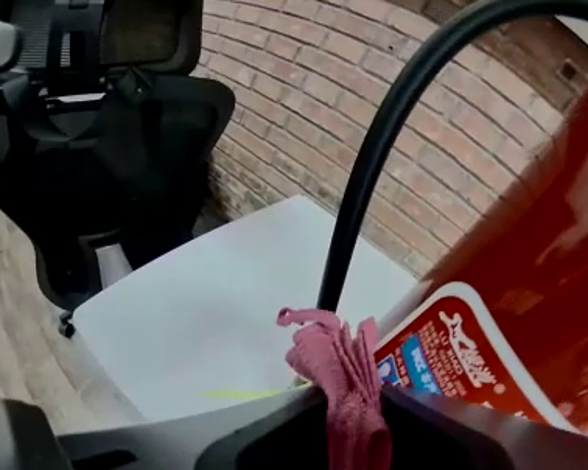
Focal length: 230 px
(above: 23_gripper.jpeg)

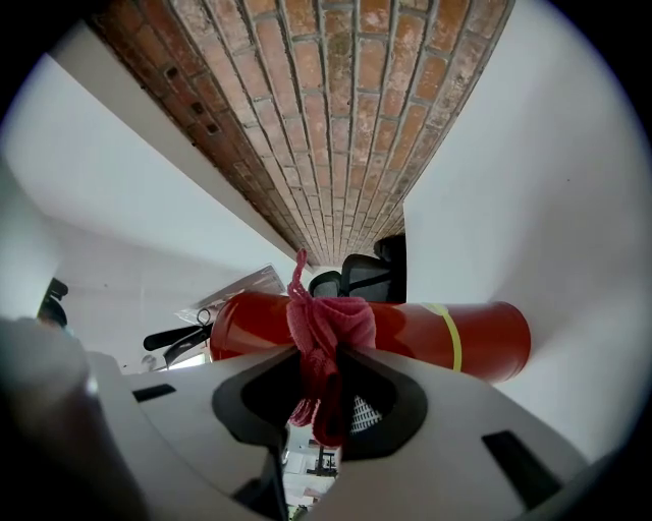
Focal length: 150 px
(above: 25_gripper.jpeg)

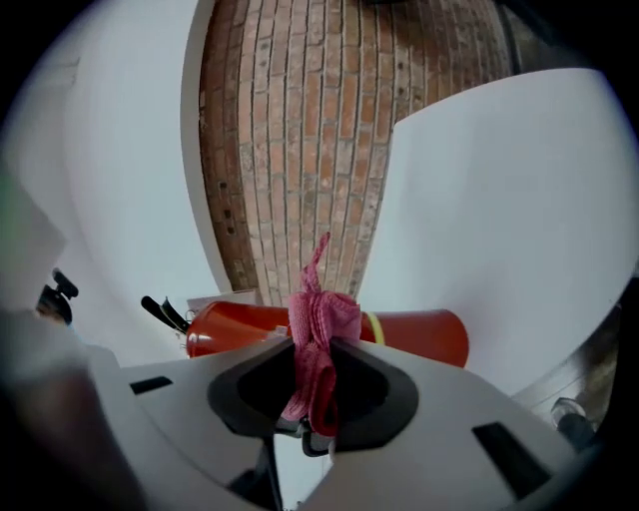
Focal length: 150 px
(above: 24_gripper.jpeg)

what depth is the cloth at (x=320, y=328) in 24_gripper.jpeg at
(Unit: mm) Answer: 97
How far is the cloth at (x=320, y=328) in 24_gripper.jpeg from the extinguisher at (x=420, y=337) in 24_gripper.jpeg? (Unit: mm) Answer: 151
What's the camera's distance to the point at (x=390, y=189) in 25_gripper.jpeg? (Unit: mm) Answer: 533
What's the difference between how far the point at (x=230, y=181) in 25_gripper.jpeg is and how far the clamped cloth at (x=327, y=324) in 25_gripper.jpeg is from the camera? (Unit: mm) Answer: 436
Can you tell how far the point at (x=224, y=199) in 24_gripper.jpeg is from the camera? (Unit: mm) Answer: 539
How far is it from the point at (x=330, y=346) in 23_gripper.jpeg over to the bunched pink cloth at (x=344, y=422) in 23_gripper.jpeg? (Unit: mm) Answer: 35
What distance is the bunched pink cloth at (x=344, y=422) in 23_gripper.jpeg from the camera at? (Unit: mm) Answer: 80
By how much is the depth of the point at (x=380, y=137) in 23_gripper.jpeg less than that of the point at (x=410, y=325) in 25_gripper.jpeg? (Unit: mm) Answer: 39
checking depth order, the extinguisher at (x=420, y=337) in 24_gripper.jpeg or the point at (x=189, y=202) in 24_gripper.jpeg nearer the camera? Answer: extinguisher at (x=420, y=337) in 24_gripper.jpeg
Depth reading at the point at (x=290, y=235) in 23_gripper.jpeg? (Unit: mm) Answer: 546
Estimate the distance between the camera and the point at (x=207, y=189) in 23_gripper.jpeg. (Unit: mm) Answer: 955
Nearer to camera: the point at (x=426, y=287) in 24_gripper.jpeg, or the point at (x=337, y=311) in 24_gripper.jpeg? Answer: point at (x=337, y=311) in 24_gripper.jpeg
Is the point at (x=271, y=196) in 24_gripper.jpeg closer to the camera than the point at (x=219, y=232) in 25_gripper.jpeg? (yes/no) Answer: Yes.
